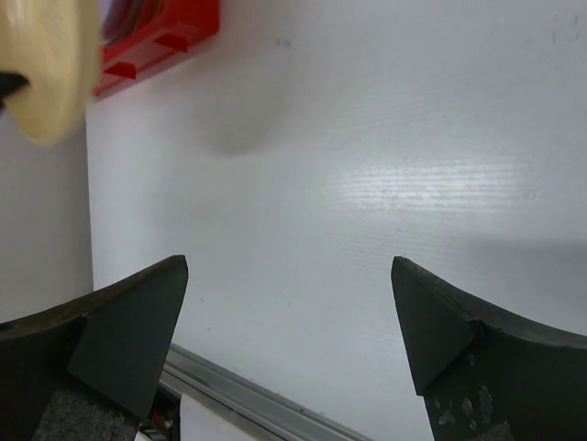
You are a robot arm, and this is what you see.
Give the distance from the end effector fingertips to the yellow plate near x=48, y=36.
13.0 inches

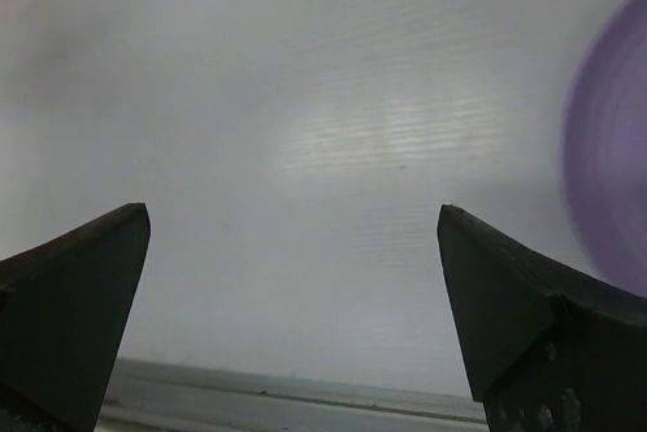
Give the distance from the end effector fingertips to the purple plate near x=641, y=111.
7.6 inches

